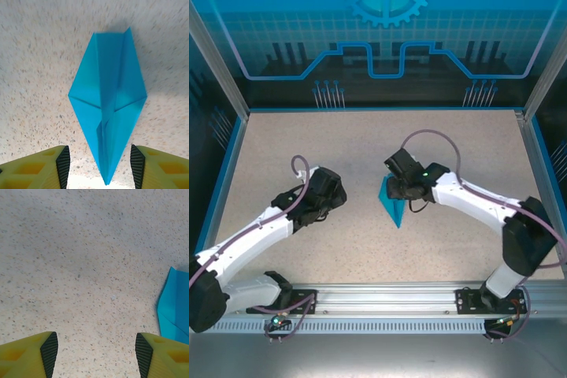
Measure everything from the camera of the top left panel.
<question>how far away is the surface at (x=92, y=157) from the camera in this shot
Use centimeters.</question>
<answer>21.1 centimeters</answer>
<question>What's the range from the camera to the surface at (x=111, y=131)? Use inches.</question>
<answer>7.7 inches</answer>
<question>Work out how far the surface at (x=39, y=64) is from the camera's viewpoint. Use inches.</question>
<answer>9.2 inches</answer>
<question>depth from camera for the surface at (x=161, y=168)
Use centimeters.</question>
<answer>6.3 centimeters</answer>
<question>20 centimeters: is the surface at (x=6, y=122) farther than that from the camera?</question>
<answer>yes</answer>
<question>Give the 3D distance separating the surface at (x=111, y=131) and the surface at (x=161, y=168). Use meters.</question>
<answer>0.134 meters</answer>
